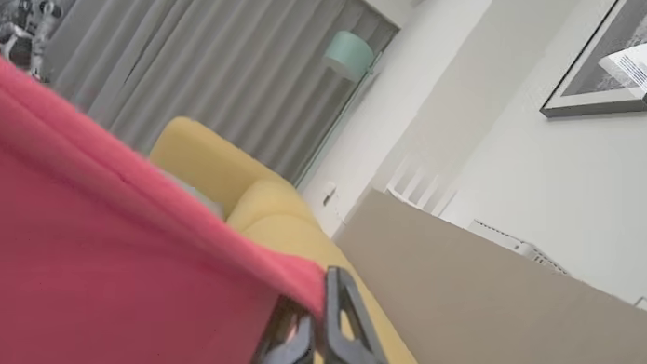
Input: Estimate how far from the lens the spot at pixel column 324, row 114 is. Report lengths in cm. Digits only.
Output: 366
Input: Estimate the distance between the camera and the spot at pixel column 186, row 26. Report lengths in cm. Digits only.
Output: 347
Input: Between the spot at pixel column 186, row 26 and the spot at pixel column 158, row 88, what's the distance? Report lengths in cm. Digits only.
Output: 49
